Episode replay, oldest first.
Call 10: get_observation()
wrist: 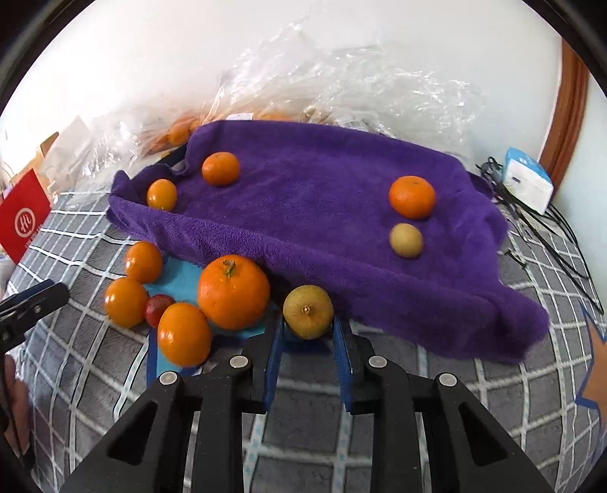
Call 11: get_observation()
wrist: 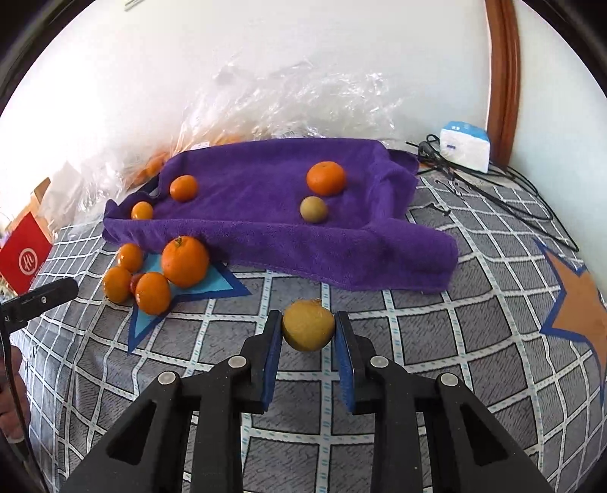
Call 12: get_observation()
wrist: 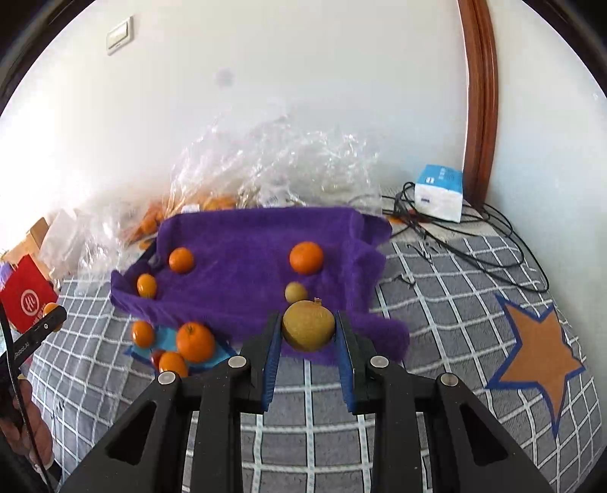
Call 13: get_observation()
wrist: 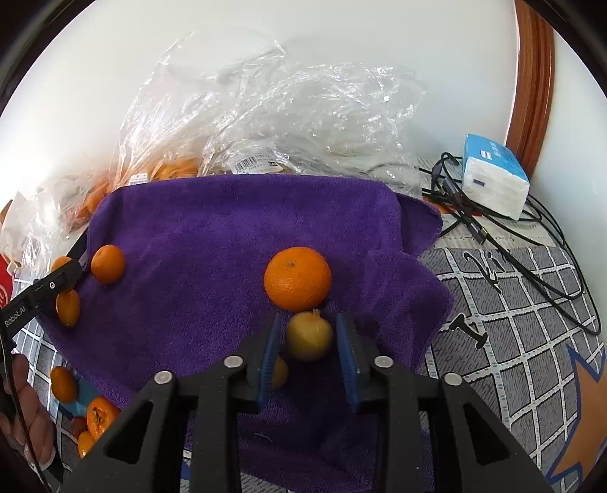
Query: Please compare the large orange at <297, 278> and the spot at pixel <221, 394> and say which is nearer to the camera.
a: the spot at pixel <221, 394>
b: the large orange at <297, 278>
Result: a
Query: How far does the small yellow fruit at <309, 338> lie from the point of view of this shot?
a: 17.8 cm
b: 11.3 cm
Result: b
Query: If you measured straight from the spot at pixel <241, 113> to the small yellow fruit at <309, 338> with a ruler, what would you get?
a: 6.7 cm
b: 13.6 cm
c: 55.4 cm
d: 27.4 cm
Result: d
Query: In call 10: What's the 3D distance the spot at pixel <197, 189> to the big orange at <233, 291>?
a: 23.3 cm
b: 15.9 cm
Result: b
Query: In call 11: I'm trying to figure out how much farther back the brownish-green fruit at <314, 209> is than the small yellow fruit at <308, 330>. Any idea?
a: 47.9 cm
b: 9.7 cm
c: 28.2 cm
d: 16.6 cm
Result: b
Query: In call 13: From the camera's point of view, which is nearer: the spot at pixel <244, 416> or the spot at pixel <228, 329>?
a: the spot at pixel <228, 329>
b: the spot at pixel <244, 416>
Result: b
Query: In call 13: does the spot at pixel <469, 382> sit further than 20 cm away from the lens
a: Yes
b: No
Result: b
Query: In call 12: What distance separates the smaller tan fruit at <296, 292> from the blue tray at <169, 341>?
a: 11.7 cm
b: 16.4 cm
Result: b
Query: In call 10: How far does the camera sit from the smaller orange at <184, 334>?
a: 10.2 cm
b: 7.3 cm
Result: a
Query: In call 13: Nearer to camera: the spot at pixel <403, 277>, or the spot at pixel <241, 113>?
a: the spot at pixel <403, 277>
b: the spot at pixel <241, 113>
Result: a
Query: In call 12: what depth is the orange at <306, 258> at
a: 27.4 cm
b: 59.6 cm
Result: a
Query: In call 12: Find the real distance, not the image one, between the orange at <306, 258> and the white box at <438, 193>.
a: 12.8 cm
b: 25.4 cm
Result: b
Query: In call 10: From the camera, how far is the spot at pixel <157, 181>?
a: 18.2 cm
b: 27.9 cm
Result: a
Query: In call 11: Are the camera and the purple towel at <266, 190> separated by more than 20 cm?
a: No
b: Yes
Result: b
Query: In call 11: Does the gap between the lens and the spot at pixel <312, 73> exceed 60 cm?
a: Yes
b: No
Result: b
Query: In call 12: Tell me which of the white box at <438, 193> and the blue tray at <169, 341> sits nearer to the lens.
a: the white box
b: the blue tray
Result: b
